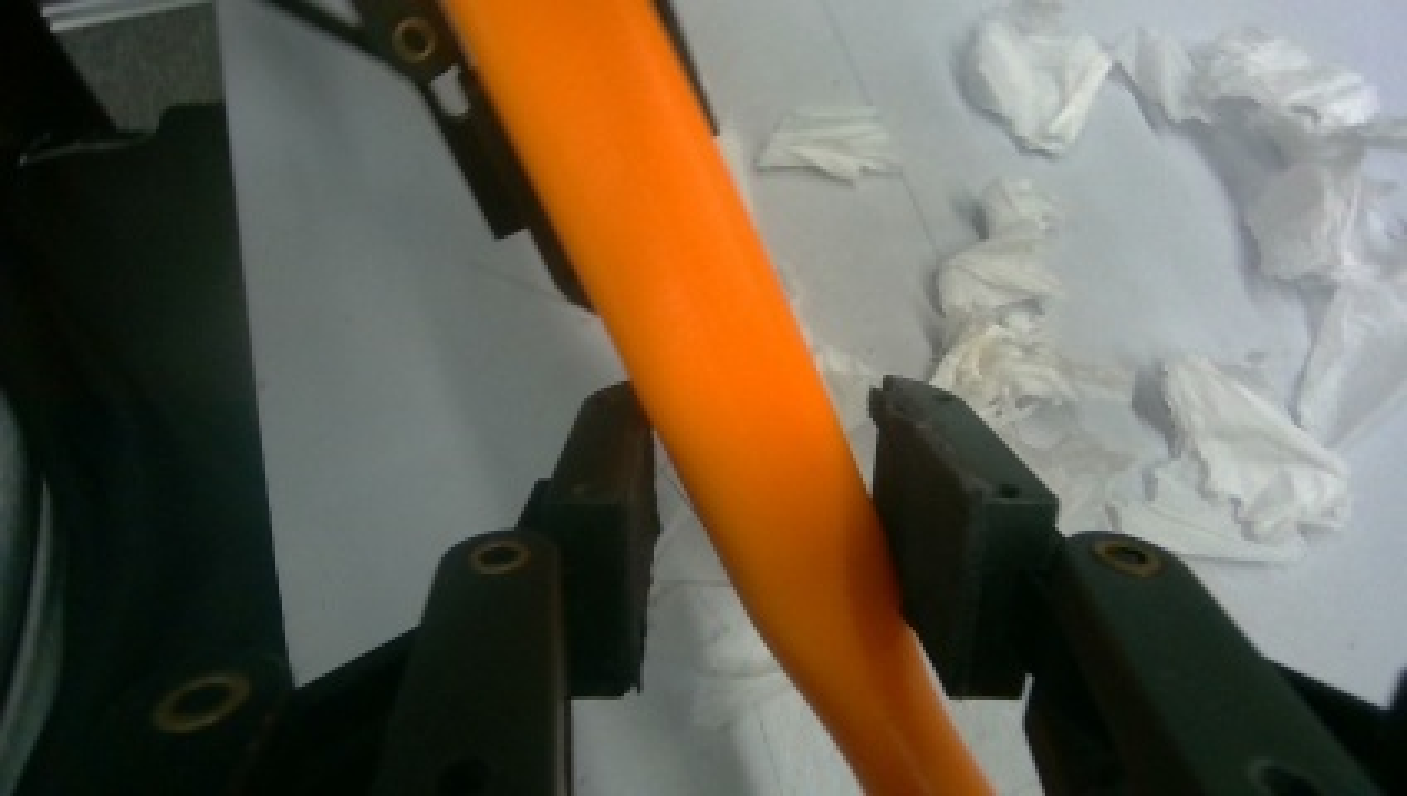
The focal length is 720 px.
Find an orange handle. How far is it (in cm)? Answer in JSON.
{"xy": [572, 58], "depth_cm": 7.6}
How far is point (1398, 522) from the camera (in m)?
0.193
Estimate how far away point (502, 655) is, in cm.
5.8
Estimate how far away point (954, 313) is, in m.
0.205
